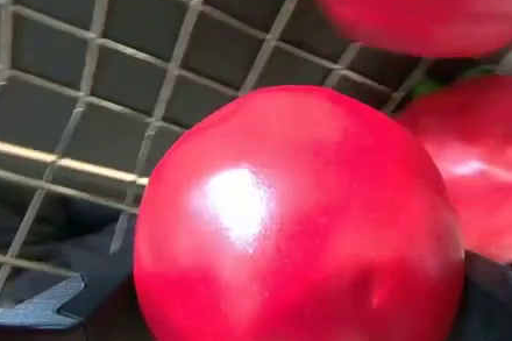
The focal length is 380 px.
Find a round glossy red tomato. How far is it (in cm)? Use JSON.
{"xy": [299, 256], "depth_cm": 6.0}
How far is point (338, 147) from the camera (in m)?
0.064
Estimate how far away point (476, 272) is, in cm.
7.4
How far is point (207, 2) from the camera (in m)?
0.138
